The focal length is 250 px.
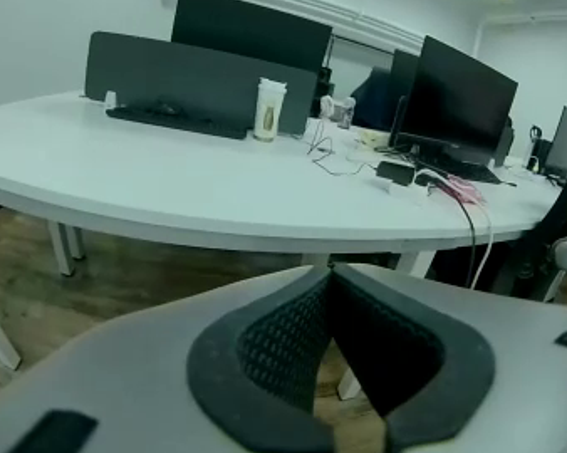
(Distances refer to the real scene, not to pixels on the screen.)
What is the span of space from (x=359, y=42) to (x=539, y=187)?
3.470 meters

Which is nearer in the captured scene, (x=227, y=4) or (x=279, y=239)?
(x=279, y=239)

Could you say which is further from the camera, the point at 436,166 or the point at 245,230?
the point at 436,166

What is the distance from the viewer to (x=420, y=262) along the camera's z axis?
1.748 feet

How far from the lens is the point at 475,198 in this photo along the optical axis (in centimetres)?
59.5

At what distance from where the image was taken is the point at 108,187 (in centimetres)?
37.3

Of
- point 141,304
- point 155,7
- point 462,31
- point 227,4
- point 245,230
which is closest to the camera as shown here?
point 245,230

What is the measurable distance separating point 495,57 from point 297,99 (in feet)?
14.555

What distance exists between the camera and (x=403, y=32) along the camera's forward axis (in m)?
2.716

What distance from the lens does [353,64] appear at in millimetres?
3369

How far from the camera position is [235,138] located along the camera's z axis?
0.740 metres

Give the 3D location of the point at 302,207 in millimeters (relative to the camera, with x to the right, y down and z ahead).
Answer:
(34, -33, 452)

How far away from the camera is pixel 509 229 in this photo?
1.692 feet

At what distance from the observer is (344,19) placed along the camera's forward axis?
2619 mm

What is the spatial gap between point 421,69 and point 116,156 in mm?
896

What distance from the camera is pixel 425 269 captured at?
1.800 ft

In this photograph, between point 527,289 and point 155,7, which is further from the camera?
point 155,7

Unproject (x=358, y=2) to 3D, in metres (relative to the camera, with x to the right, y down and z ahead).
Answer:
(0.964, -3.028, 2.464)

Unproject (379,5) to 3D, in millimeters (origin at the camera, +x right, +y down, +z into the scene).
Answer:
(1319, -3068, 2497)

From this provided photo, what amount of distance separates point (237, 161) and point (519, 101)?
13.980 ft

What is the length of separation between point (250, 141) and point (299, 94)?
0.253m

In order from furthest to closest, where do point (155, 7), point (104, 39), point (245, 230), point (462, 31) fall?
point (462, 31)
point (155, 7)
point (104, 39)
point (245, 230)

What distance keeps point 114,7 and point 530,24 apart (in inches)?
216.70
